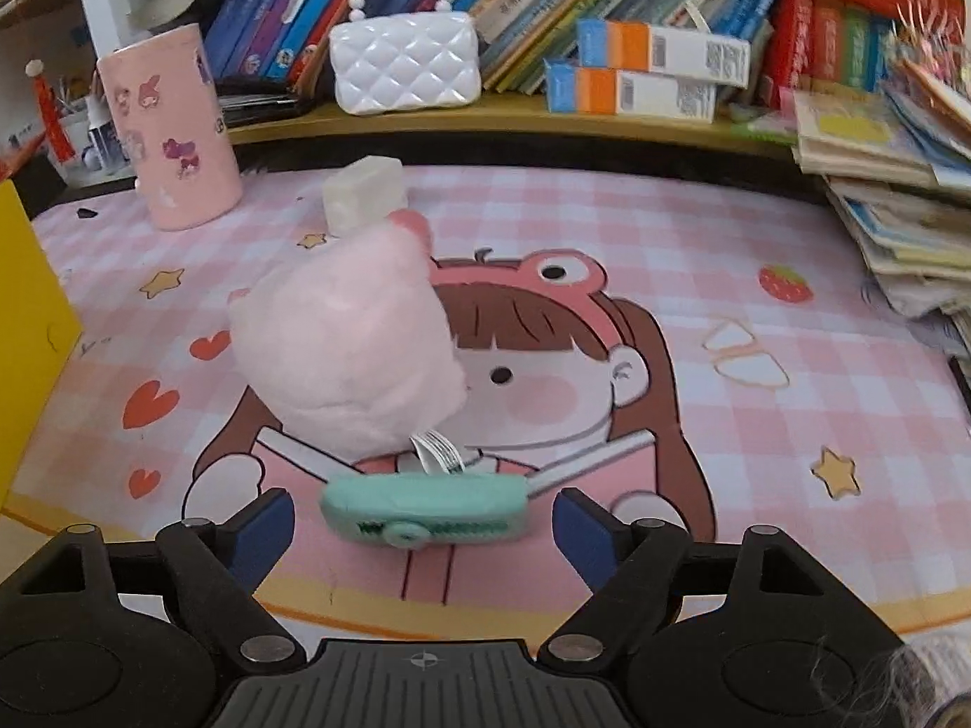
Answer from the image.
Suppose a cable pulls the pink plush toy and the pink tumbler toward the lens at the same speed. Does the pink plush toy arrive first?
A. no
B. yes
B
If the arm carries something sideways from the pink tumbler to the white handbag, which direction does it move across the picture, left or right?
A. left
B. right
B
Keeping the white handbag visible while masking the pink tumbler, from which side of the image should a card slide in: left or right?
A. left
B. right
A
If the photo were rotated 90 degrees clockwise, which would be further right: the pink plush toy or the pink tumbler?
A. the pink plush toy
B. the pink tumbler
B
